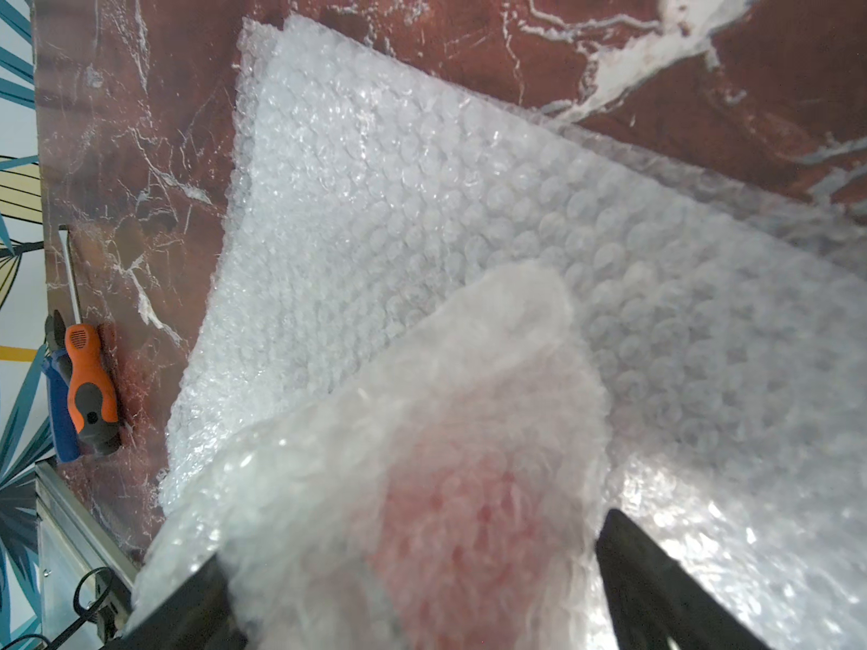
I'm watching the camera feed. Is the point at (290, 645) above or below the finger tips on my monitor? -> Below
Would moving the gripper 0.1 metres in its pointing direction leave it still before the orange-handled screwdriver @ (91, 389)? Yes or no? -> Yes
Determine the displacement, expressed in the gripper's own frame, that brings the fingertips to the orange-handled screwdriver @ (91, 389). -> Left by 0.304 metres, down by 0.104 metres, forward by 0.194 metres
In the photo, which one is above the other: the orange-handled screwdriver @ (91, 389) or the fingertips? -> The orange-handled screwdriver @ (91, 389)
